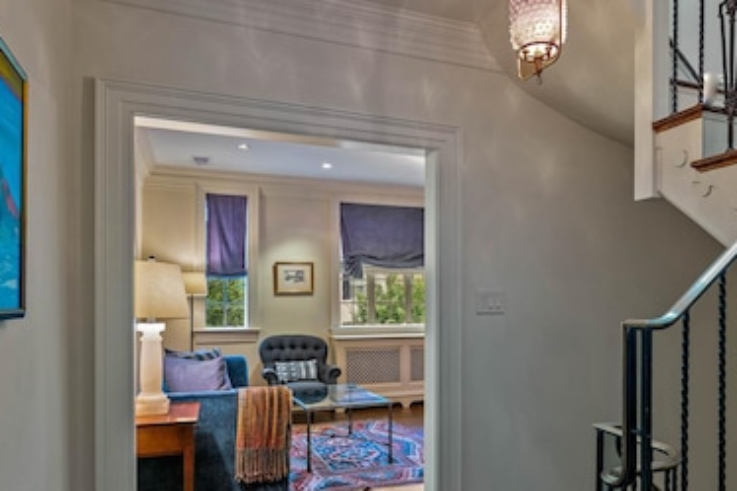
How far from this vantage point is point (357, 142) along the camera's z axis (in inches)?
113

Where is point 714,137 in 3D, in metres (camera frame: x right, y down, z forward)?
(1.27, -0.40, 2.00)

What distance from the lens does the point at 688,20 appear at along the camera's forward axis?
3040 mm

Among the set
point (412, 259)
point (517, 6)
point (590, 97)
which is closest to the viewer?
point (517, 6)

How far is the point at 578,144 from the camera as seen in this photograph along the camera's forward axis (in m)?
3.16

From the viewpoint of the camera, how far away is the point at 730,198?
183 centimetres

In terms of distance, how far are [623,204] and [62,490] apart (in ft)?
9.67

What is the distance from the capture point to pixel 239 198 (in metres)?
6.70

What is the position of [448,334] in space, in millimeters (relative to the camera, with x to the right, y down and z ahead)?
(418, 459, 2860)

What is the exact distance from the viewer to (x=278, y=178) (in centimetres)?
679

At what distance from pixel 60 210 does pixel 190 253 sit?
4.25m

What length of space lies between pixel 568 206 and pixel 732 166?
1.29m

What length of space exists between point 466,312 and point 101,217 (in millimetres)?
1708

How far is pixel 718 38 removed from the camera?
2.89 m

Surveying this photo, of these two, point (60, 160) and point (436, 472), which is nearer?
point (60, 160)

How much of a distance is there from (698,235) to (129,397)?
2.78 meters

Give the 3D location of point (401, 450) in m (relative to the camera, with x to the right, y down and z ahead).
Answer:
(0.30, 1.84, 4.95)

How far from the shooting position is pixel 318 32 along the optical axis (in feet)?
9.33

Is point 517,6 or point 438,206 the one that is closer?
point 517,6

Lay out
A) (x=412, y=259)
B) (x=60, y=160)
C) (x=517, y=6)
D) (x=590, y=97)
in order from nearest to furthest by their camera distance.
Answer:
(x=517, y=6)
(x=60, y=160)
(x=590, y=97)
(x=412, y=259)

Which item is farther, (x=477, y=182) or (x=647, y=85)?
(x=477, y=182)

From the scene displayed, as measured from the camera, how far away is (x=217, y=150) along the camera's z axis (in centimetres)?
566

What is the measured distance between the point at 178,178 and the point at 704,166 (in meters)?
5.62
